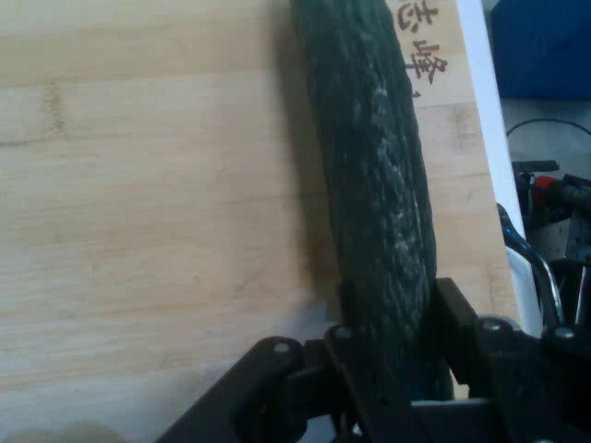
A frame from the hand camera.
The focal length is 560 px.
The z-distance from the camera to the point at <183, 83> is 9 inches.
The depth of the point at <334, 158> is 8 inches.
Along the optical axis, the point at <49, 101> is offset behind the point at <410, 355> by 2 inches.
